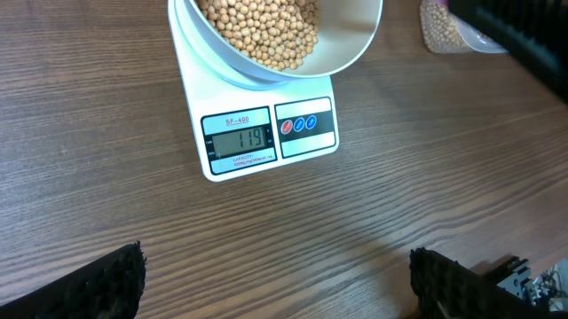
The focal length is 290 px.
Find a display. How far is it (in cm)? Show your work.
Position in the image: (237, 142)
Edges: (214, 147), (265, 136)
Span in pixels = sqrt((265 - 214)**2 + (147 - 136)**2) = 52 px
Physical span ~ 5.1 cm
Distance from the camera = focal length * physical span / span in pixels = 290 * 5.1 / 52 = 28.4 cm
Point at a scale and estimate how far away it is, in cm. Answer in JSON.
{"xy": [264, 120], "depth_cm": 28.2}
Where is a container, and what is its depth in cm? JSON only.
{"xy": [350, 17], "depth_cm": 26.0}
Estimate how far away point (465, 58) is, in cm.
43.6
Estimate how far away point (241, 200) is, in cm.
29.2
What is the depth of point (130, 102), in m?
0.25
